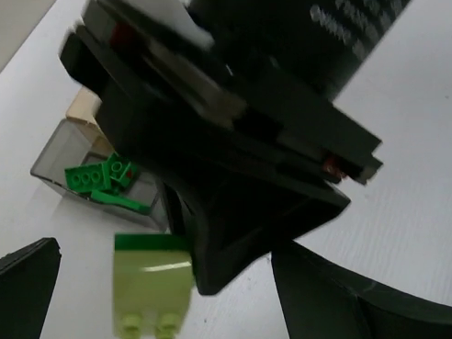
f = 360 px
The lateral move that lines the hand up with the joined bricks at pixel <148, 294> is 0.2 inches left.
For the fingertips to be even with the grey box at pixel <56, 160>, the arm must advance 9.2 inches.
To line the gripper up with the grey box at pixel <56, 160>, it needs to move 5.4 inches left.
